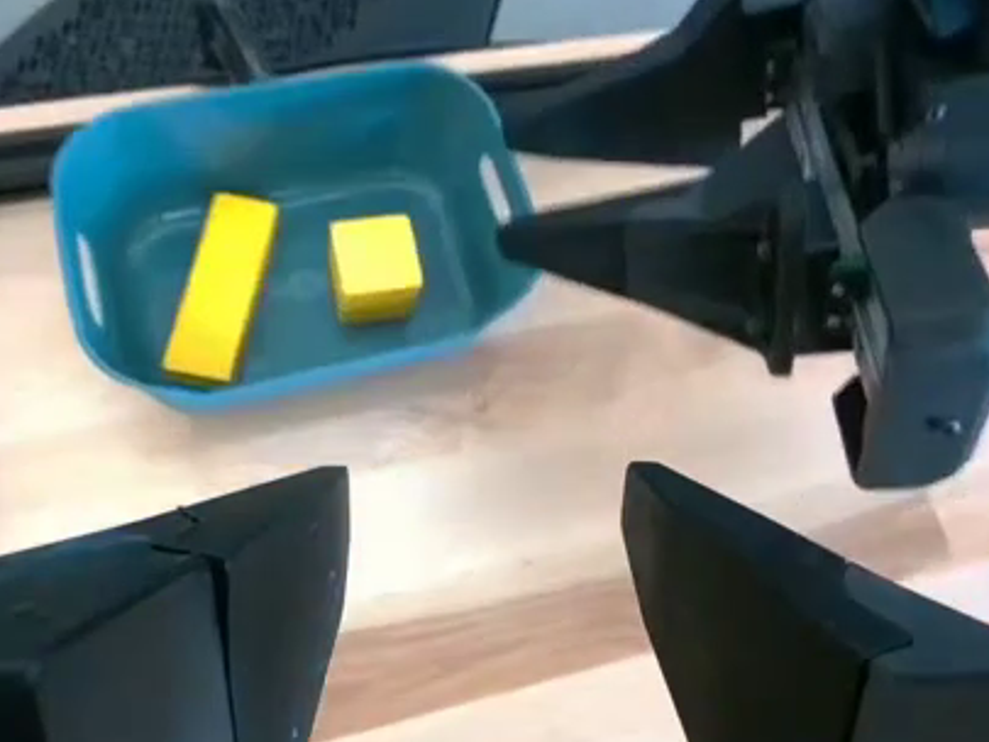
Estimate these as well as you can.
Input: For the yellow bar @ (223,284) to switch to the other side of the gripper, must it move right or left in the camera's view?
Output: right
Input: Cropping away the half of the image with the part of the teal tray @ (115,189), which half would be kept, left or right?
Output: right
Input: Which is horizontally closer to the image's right edge, the yellow cube @ (374,264) or the yellow bar @ (223,284)?
Output: the yellow cube
